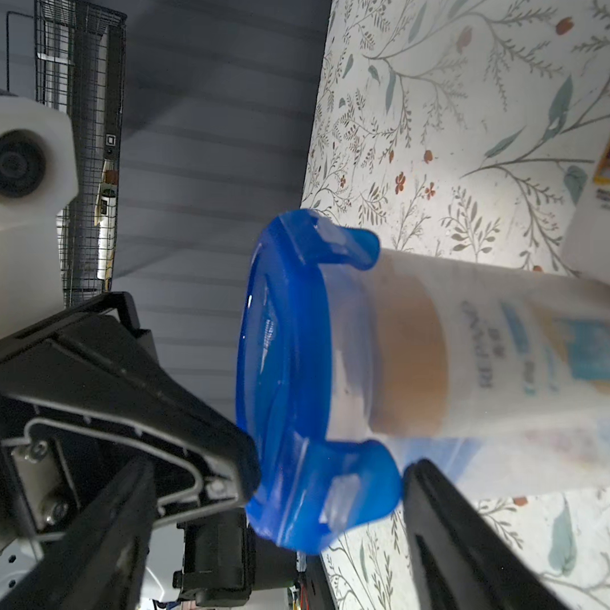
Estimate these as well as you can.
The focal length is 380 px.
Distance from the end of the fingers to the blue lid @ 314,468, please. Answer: 0.012 m
